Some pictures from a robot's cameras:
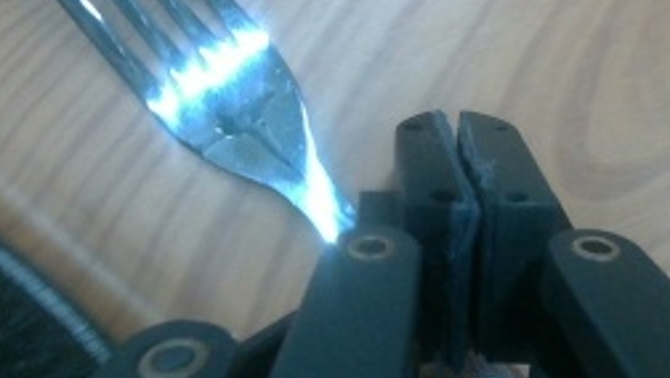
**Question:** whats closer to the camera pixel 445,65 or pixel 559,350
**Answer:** pixel 559,350

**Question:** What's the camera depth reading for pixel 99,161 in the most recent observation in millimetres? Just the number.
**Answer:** 109

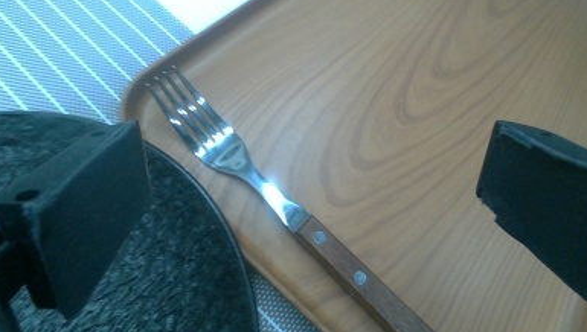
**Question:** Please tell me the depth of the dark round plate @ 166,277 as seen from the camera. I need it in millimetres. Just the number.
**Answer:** 141

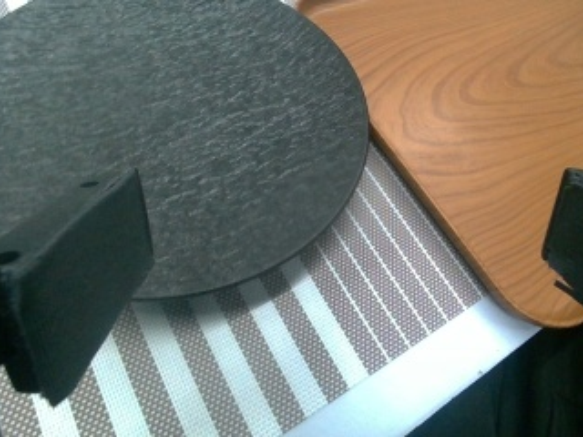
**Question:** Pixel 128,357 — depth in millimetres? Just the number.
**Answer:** 173

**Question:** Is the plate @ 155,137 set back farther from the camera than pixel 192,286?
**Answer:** yes

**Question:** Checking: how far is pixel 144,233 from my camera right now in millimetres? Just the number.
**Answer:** 88

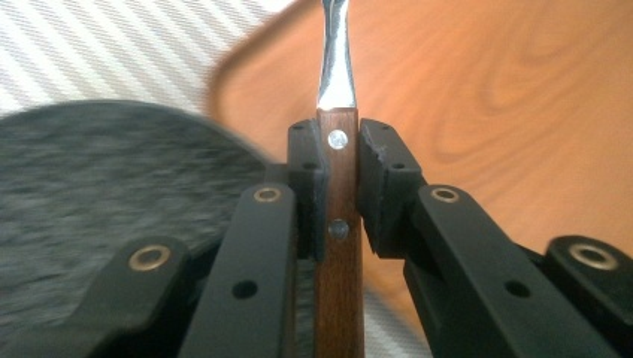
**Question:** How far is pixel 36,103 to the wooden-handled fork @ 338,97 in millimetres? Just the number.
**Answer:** 161

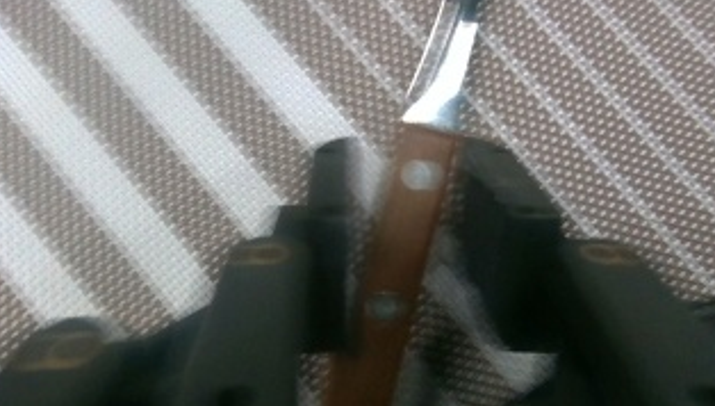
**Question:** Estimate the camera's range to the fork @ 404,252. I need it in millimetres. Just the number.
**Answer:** 92

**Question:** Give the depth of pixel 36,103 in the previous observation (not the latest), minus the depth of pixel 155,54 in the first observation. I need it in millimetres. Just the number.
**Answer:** 54

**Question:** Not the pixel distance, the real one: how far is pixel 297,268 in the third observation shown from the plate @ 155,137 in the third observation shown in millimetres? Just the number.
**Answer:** 100

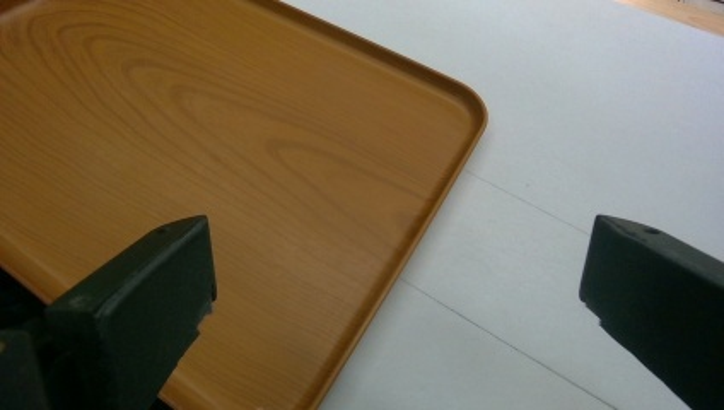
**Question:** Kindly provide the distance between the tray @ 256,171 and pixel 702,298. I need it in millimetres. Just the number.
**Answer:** 218

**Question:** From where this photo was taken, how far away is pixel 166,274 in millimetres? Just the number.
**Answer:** 70

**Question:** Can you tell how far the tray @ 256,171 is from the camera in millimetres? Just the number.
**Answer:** 237

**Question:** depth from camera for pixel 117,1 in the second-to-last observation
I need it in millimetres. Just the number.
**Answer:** 116

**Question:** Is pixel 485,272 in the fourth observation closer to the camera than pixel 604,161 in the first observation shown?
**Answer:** yes

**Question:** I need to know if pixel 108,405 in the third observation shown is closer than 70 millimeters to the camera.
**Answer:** no

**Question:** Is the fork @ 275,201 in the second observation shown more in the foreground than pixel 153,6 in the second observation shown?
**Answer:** yes

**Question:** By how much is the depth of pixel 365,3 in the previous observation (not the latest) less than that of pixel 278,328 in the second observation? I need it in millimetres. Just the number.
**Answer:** 41

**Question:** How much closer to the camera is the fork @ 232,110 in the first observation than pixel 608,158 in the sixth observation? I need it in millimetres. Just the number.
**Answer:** 163

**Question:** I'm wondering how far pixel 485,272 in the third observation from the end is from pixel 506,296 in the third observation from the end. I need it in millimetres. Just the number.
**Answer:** 5

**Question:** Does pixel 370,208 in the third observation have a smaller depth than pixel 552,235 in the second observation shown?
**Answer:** no

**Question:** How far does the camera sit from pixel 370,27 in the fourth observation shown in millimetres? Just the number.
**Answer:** 198

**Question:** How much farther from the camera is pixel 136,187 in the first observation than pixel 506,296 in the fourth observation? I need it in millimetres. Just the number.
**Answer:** 56

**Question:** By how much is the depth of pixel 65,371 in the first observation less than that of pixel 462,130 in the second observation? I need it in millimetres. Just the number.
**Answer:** 121

